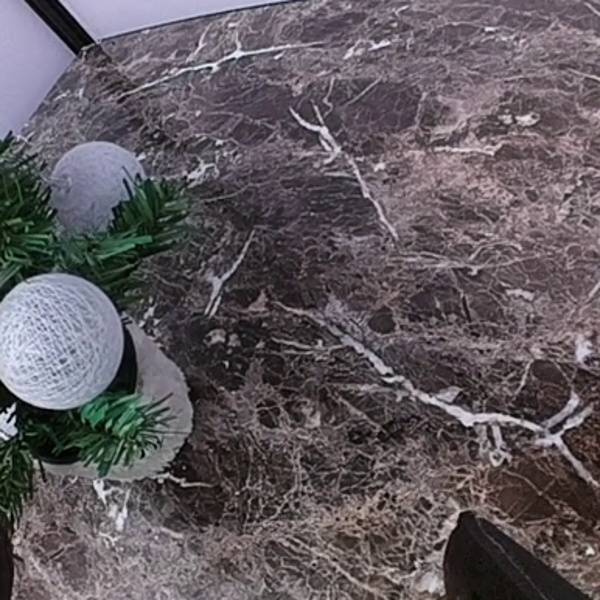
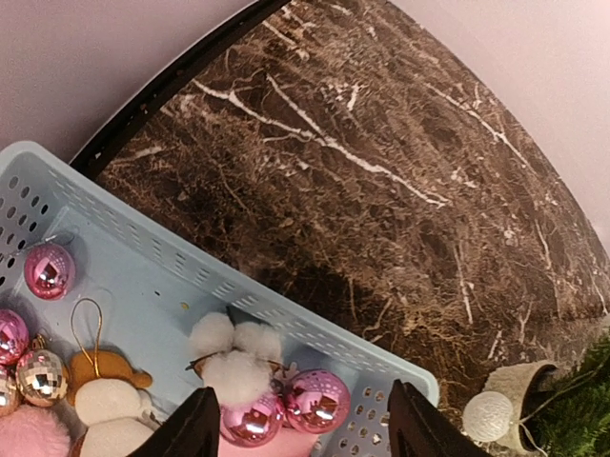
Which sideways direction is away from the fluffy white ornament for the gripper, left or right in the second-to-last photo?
right
